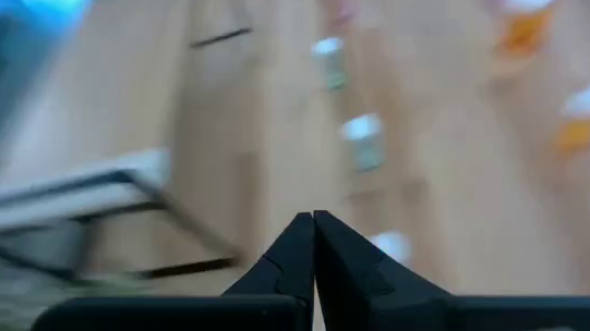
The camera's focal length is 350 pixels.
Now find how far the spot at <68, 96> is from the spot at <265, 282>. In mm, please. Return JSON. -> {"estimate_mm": 397}
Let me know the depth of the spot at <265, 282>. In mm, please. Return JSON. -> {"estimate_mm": 63}
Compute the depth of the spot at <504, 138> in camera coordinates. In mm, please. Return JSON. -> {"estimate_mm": 363}
